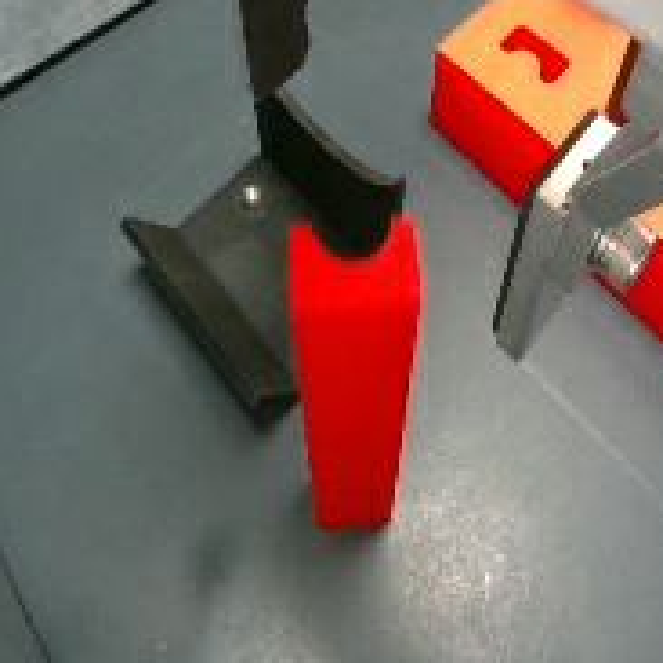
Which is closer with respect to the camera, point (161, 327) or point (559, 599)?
point (559, 599)

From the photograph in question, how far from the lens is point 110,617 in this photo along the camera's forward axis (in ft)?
0.903

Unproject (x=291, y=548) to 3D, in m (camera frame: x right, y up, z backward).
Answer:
(-0.019, -0.080, -0.285)

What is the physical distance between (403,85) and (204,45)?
158 mm

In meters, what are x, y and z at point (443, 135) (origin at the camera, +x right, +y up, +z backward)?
(0.080, 0.104, -0.392)

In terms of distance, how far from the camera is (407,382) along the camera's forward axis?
7.56 inches

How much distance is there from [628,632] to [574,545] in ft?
0.118

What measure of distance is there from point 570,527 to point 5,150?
1.324ft

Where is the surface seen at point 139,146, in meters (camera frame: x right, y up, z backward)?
(-0.134, 0.097, -0.395)

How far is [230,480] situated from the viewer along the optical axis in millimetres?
300

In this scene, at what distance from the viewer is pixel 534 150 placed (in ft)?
1.087

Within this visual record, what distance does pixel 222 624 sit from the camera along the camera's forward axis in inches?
10.71

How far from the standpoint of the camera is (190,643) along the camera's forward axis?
270mm

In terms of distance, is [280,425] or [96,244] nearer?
[280,425]

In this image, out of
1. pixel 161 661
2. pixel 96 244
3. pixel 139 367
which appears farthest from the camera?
pixel 96 244

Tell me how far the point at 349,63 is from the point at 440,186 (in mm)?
113

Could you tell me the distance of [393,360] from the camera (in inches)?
7.14

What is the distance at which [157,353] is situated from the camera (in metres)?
0.330

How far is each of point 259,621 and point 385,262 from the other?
0.548 feet

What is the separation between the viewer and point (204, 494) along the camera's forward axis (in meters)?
0.297

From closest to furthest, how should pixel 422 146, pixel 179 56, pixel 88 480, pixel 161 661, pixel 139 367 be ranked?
1. pixel 161 661
2. pixel 88 480
3. pixel 139 367
4. pixel 422 146
5. pixel 179 56

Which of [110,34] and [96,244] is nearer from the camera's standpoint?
[96,244]

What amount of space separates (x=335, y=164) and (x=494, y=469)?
0.495 feet
